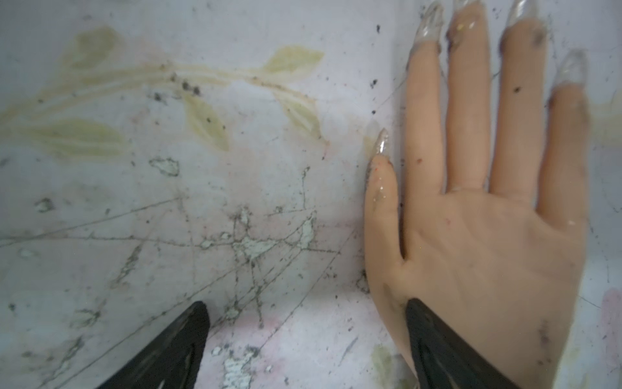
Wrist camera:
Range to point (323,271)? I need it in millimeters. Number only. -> 110
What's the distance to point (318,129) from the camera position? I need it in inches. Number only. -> 4.0
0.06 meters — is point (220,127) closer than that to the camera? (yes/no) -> no
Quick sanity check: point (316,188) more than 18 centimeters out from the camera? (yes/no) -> no
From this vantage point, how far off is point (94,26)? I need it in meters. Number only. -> 0.075
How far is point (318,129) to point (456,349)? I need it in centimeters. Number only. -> 9.0
